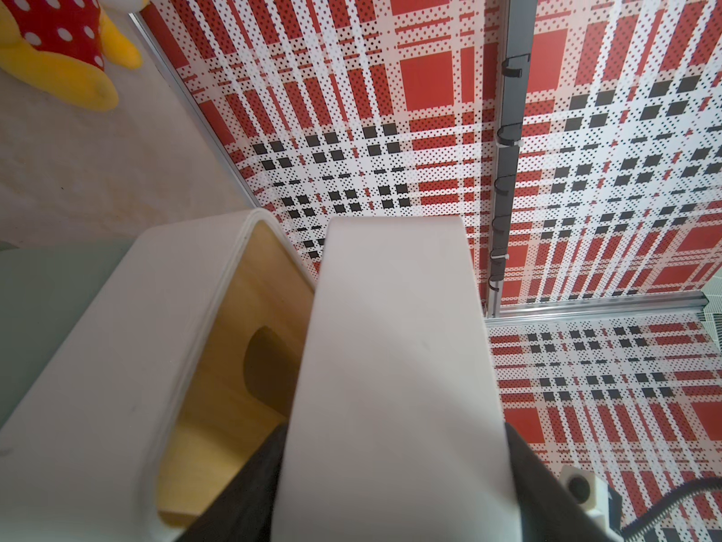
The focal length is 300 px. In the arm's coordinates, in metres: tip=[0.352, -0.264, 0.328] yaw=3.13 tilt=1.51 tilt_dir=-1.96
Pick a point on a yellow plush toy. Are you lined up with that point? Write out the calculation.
Yellow plush toy: at (48, 40)
Going straight down, the gripper lands at: (208, 449)
Gap right in the image ≈ -0.083 m
Gap up in the image ≈ 0.253 m
Image right, in the arm's axes = (cos(yaw), sin(yaw)) = (cos(3.13), sin(3.13)) = (-1.000, 0.012)
Image up, in the arm's axes = (-sin(yaw), cos(yaw)) = (-0.012, -1.000)
Move = gap right × image right + gap up × image up = -0.083 × (-1.000, 0.012) + 0.253 × (-0.012, -1.000) = (0.080, -0.254) m
Target = tip + move = (0.352, -0.264) + (0.080, -0.254) = (0.432, -0.518) m
Length of the move = √(0.080² + (-0.254)²) = 0.266 m
Lined up (within 0.02 m)? 0.266 ≥ 0.02, so no
